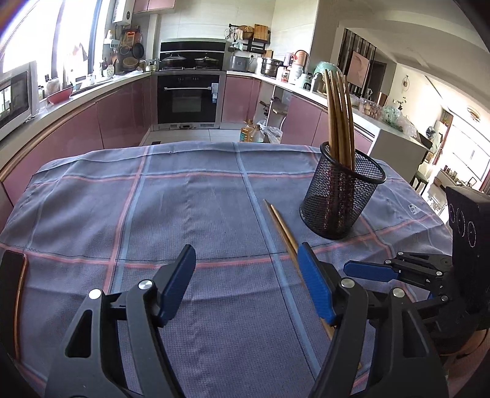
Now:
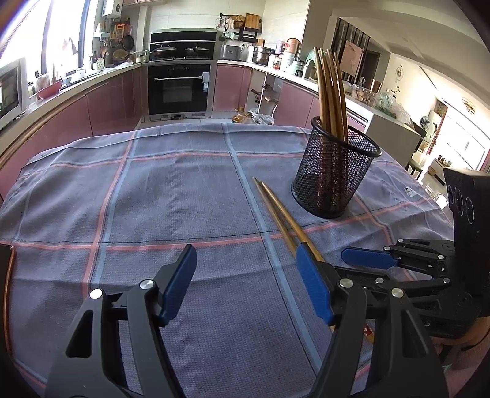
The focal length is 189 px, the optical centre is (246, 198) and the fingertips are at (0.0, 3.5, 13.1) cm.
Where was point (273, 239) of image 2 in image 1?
[282, 260]
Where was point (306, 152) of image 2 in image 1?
[315, 175]
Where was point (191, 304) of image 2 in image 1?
[206, 319]
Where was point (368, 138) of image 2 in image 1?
[374, 162]
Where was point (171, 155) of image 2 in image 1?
[184, 174]
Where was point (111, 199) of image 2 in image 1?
[127, 216]
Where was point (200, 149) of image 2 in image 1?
[212, 168]
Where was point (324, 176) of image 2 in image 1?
[331, 201]
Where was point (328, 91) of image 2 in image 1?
[337, 116]
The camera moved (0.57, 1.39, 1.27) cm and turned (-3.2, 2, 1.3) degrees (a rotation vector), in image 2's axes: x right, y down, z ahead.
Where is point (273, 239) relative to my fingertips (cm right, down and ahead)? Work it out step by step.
Match in image 1: (282, 260)
Lens distortion: small
With the camera's turn undone = (282, 260) rotated by (3.2, -2, -1.3) degrees = (276, 247)
Shift in y = 247 - 239 = 8 px, too small to triangulate
Depth ≈ 18.2 cm
Right of the camera = (x - centre x) × depth / focal length = (273 - 246) × 18.2 / 189 = 2.6 cm
Down from the camera = (y - centre y) × depth / focal length = (239 - 198) × 18.2 / 189 = 3.9 cm
From the fingertips = (right, down, depth) - fingertips = (2.6, 3.9, 18.2) - (0.0, 3.5, 13.1) = (2.6, 0.4, 5.1) cm
Between the fingers? no
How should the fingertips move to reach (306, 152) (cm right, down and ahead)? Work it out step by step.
Match in image 1: (315, 175)
Lens distortion: too large to triangulate
Depth ≈ 20.8 cm
Right of the camera ≈ 6.9 cm
Down from the camera ≈ -5.4 cm
From the fingertips = (right, down, depth) - fingertips = (6.9, -5.4, 20.8) - (0.0, 3.5, 13.1) = (6.9, -8.9, 7.7) cm
Between the fingers? no
